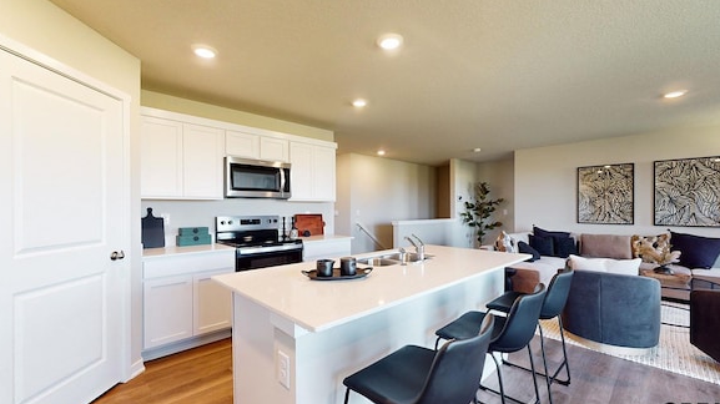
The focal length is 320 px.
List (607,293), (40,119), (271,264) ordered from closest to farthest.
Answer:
(40,119)
(607,293)
(271,264)

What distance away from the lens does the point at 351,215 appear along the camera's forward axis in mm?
6534

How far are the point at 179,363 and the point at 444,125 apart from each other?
391cm

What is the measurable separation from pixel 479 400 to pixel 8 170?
2961 millimetres

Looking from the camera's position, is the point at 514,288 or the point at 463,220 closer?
the point at 514,288

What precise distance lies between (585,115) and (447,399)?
13.3ft

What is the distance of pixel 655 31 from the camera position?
77.5 inches

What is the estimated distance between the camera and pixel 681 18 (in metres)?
1.81

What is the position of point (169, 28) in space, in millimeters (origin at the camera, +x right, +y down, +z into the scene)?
(-1203, -1103, 2046)

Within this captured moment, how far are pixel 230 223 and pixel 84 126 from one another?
173 cm

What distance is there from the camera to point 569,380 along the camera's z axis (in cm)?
220

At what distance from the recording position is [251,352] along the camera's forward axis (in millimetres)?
1593

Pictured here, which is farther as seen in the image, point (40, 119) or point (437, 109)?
point (437, 109)

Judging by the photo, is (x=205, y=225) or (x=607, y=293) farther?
(x=205, y=225)

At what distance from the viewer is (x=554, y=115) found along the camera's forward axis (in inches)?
149

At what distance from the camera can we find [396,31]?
203 cm

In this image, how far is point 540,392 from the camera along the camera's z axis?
2122 mm

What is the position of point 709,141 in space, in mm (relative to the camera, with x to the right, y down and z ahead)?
(4831, -838, 4196)

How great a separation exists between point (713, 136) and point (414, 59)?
4777 millimetres

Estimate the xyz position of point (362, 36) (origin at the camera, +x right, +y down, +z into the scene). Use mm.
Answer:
(21, -1097, 2098)

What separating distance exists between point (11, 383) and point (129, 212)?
3.59ft

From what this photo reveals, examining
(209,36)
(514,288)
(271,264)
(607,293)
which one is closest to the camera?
(209,36)

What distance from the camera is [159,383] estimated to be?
230cm
